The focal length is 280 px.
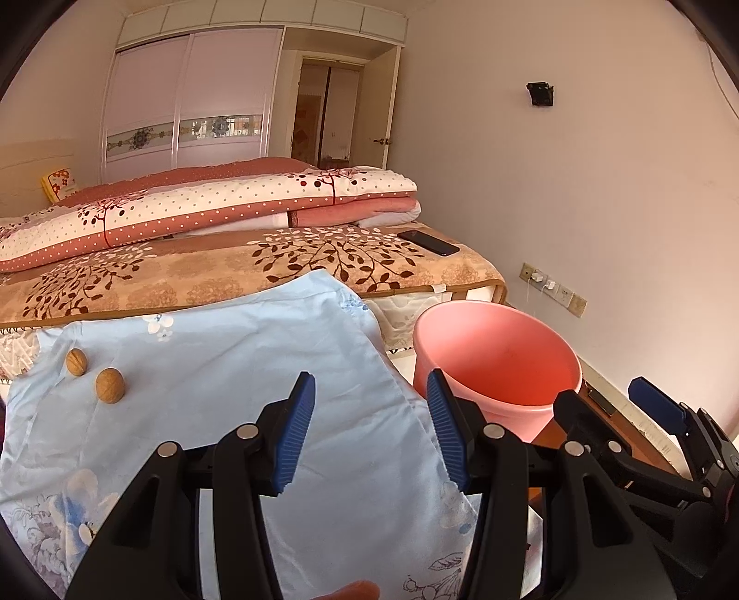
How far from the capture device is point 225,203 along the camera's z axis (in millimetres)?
574

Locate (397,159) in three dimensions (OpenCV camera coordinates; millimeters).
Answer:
(256, -1351, 2392)

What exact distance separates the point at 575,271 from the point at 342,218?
1093 millimetres

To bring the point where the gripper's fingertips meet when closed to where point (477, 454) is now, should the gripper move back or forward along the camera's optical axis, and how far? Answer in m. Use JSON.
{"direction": "back", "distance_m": 0.059}

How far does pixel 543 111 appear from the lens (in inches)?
39.82

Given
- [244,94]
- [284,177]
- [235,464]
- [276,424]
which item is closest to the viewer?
[235,464]

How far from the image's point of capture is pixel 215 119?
1864mm

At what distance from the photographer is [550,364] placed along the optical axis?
339 mm

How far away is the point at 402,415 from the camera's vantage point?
243mm

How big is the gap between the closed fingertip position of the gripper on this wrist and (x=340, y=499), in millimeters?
120

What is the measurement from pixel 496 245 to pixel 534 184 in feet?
1.46

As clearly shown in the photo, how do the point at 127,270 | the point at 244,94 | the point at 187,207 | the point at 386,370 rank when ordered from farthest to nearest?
the point at 244,94 → the point at 187,207 → the point at 127,270 → the point at 386,370

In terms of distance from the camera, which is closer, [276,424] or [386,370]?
[276,424]

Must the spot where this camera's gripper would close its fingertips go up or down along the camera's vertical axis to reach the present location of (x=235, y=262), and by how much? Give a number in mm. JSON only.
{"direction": "up", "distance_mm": 116}

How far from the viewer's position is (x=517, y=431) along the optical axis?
0.790 feet

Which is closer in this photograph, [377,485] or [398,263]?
[377,485]

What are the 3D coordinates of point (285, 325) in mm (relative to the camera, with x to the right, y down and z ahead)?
(-114, 27, 368)

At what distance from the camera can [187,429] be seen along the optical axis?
20.2 centimetres

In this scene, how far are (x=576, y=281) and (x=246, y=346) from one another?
1360mm

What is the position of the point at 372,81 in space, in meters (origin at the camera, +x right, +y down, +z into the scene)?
(0.019, -2.503, 2.471)

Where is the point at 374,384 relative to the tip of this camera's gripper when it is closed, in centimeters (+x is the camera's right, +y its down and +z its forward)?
(0.5, 4.7, 15.3)

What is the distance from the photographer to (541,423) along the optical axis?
24.0cm

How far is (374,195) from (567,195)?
3.316ft

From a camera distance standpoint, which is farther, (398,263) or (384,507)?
(398,263)

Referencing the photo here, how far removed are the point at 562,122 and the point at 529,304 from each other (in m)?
0.99

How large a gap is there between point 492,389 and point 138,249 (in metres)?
0.82

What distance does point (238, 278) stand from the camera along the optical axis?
1.516ft
